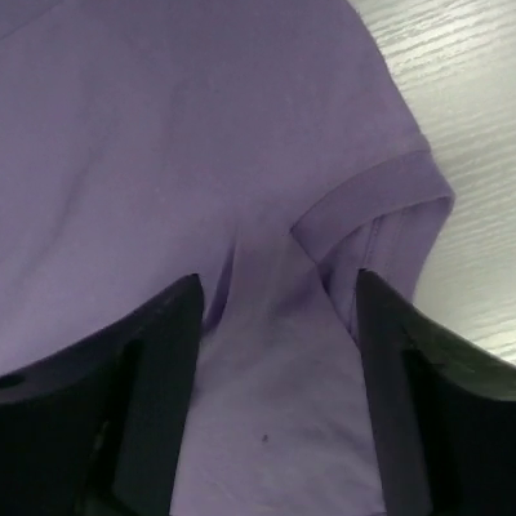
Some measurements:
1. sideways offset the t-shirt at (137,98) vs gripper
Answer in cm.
Looks like 6.1 cm left.
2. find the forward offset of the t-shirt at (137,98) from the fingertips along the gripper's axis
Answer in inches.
It's 3.7 in.
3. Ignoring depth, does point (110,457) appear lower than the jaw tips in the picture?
Yes.
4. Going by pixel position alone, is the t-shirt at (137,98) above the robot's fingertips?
Yes.
